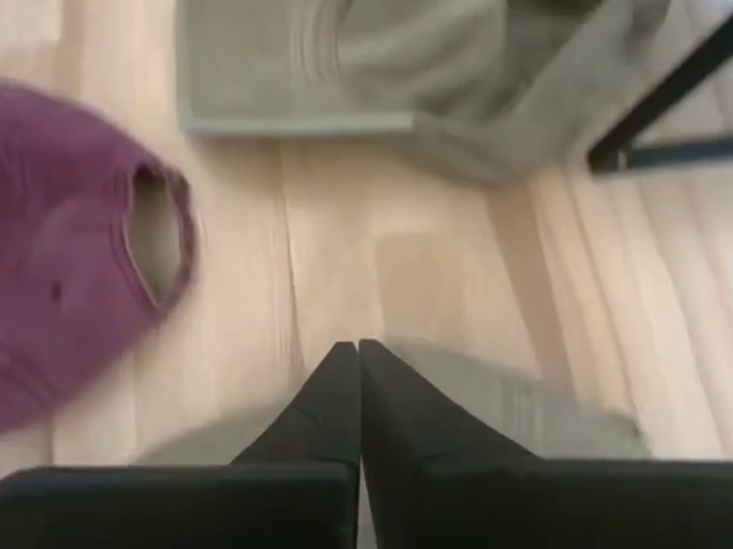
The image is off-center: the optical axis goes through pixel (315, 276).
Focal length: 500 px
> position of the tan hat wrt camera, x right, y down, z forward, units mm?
(92, -108, 271)
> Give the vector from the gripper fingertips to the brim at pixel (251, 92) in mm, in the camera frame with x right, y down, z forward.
(-48, -132, 193)
